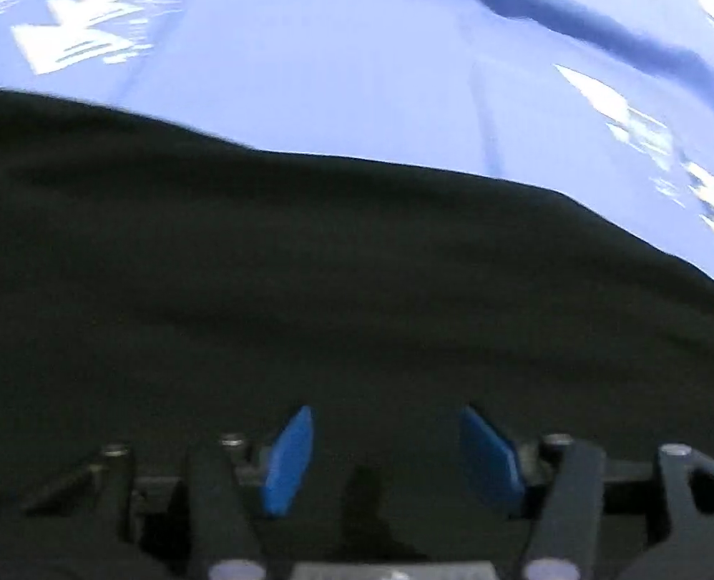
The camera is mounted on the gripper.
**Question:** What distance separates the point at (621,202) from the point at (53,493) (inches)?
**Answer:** 16.6in

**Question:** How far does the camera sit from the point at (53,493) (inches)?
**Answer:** 3.1in

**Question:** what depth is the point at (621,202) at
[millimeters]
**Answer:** 389mm

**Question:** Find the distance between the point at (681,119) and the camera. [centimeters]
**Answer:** 53.0cm

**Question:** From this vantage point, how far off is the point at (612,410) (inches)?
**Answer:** 9.9in

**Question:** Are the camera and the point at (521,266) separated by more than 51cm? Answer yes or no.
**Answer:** no

